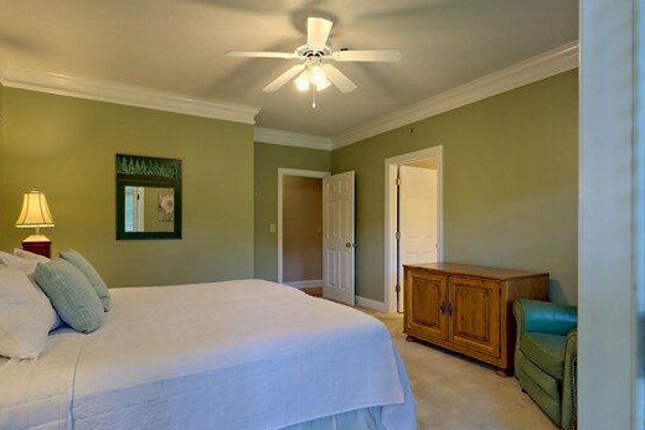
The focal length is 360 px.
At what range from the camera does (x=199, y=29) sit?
8.86ft

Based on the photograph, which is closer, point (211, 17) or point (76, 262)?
point (76, 262)

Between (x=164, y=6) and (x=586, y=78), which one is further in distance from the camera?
(x=164, y=6)

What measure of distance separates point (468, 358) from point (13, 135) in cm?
469

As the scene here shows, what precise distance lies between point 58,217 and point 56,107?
1074 mm

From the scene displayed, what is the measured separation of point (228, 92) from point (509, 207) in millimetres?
3076

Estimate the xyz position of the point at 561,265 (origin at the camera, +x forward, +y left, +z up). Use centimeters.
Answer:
(300, -200, -43)

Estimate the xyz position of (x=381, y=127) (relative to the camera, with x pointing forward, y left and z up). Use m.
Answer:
(4.94, -0.80, 1.17)

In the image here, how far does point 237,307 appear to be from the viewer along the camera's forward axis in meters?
2.12

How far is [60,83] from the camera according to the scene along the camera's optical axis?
140 inches

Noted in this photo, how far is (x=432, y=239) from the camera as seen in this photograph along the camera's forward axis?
510 centimetres

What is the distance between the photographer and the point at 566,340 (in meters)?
2.20

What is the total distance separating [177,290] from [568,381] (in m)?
2.60

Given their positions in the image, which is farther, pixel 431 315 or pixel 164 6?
pixel 431 315

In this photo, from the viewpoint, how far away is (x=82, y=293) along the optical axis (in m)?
1.72

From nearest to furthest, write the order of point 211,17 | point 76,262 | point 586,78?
point 586,78 → point 76,262 → point 211,17

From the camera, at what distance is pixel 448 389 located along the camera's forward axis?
262 centimetres

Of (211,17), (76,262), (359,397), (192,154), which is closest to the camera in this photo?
(359,397)

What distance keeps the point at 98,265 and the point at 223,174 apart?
5.46 ft

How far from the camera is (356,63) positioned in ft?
10.5

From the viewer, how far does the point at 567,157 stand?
2995mm

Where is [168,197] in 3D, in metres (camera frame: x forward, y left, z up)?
(4.08, 1.73, 0.19)

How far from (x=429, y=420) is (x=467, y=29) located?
2706 mm
